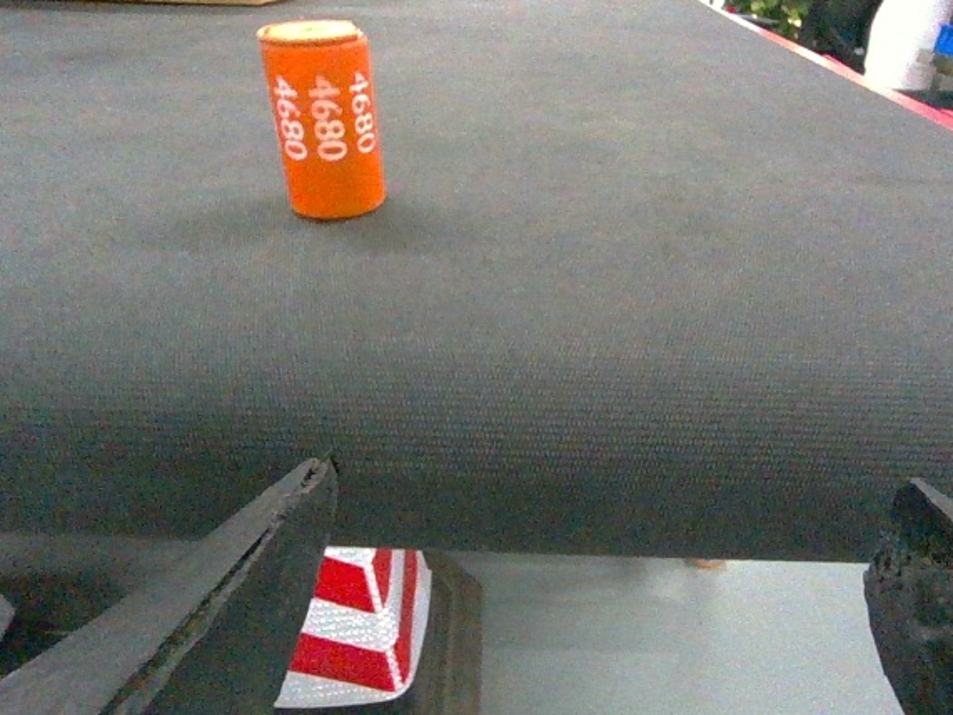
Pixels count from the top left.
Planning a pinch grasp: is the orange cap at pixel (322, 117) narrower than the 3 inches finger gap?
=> yes
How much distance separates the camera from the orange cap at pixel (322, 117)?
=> The orange cap at pixel (322, 117) sits about 29.2 centimetres away.
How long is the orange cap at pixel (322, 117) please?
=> I'd say 8.6 centimetres.
